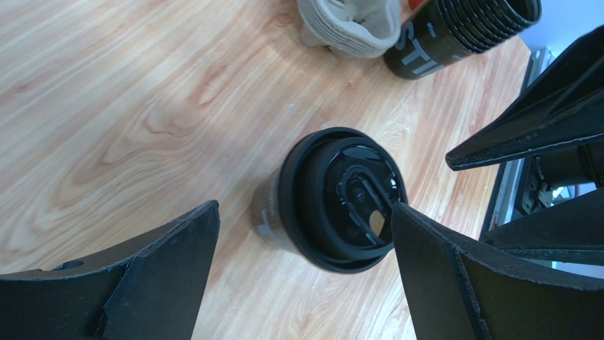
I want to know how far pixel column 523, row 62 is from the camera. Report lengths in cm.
57.1 centimeters or so.
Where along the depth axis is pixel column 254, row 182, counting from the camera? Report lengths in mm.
The camera is 268 millimeters from pixel column 254, row 182.
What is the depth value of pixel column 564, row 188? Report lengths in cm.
About 51.3 centimeters from the camera.
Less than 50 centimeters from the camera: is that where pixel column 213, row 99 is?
yes
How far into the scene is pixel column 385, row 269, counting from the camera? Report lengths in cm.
Maybe 31.5 centimeters.
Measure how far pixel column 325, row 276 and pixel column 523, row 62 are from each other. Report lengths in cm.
My estimate is 57.3 centimeters.
